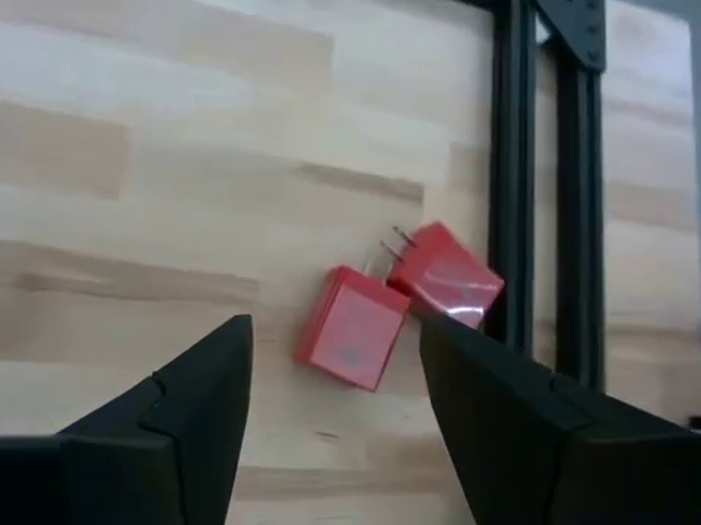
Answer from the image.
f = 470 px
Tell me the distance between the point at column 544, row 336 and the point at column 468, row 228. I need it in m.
Roughly 0.085 metres.
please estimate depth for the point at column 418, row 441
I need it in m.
Roughly 0.288 metres.
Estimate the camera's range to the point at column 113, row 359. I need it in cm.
Roughly 23.9 centimetres.
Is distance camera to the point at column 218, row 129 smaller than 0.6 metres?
Yep.
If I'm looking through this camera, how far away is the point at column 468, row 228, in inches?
Roughly 12.7 inches.
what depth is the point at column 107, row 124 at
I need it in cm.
Roughly 25.6 centimetres.
